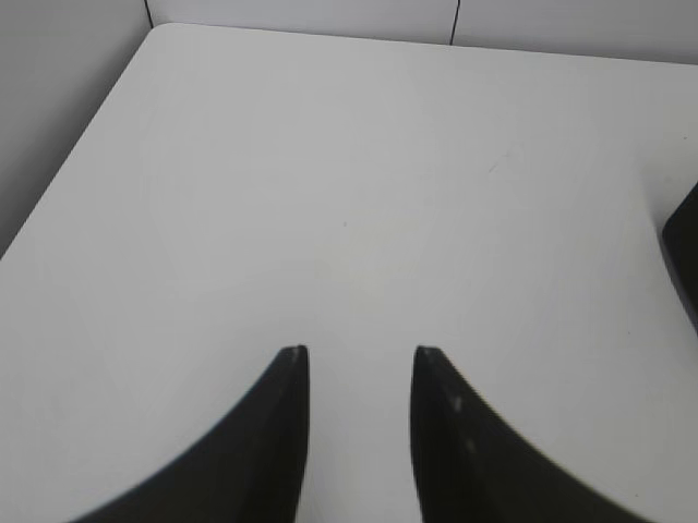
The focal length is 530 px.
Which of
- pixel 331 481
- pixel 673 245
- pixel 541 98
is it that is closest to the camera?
pixel 331 481

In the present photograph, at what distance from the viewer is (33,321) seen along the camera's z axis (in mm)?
383

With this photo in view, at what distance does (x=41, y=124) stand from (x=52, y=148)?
2.6 cm

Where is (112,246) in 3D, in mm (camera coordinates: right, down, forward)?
(-189, 2, 432)

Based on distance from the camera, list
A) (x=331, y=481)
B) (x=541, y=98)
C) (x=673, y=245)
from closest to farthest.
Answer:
(x=331, y=481) → (x=673, y=245) → (x=541, y=98)

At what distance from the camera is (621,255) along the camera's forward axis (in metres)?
0.447

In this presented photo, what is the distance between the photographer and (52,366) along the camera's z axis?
0.361 m

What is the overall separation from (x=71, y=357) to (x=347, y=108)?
1.168 feet

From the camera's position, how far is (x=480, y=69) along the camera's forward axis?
63.6 cm

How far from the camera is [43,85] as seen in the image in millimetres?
502

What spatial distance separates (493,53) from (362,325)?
1.410 feet

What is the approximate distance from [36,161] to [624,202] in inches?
21.21

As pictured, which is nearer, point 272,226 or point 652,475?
point 652,475

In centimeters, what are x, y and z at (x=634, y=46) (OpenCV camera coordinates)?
(36.1, -25.0, 68.5)

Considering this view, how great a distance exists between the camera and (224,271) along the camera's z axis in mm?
420

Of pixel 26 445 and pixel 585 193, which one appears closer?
pixel 26 445

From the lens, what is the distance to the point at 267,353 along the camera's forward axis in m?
0.374

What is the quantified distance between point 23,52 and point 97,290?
0.236 meters

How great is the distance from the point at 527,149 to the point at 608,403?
0.266 meters

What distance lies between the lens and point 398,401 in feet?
1.167

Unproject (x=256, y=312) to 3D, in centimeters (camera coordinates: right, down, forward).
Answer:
(-6.8, 5.1, 39.7)

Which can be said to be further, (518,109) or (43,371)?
(518,109)

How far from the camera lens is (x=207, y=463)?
74mm
